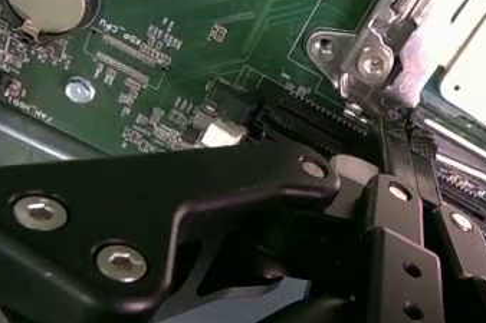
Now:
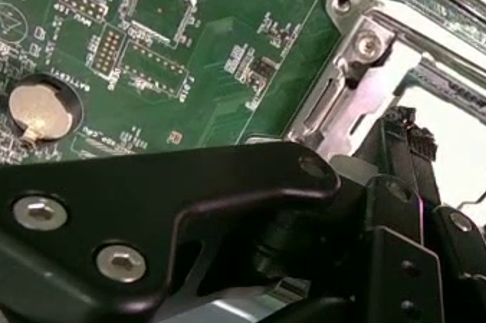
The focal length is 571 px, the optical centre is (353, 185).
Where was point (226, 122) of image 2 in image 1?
[285, 11]
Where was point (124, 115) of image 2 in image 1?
[153, 2]
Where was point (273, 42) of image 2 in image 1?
out of view
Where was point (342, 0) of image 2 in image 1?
out of view
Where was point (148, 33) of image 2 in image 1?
out of view
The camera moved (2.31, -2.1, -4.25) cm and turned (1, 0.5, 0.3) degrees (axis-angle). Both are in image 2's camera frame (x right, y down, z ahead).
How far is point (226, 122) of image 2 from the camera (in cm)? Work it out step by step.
Match in image 1: (285, 11)
Lens distortion: small
Corrected for the turn = (285, 11) rotated by (-1, -0.5, -0.3) degrees = (279, 22)
Disparity in y = 22 − 122 = -100 px
Pixels from centre = 22 − 185 = -163 px
Depth = (focal length × move down − pixels from centre × move ahead) / disparity = (571 × (-2.1) − (-163) × (-4.25)) / (-100) = (-1199.1 − 692.75) / (-100) = -1891.85 / (-100) = 18.9 cm
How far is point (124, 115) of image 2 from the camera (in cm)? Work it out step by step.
Match in image 1: (153, 2)
Lens distortion: small
Corrected for the turn = (153, 2) rotated by (-1, -0.5, -0.3) degrees = (148, 13)
Disparity in y = 13 − 115 = -102 px
Pixels from centre = 13 − 185 = -172 px
Depth = (focal length × move down − pixels from centre × move ahead) / disparity = (571 × (-2.1) − (-172) × (-4.25)) / (-102) = (-1199.1 − 731) / (-102) = -1930.1 / (-102) = 18.9 cm
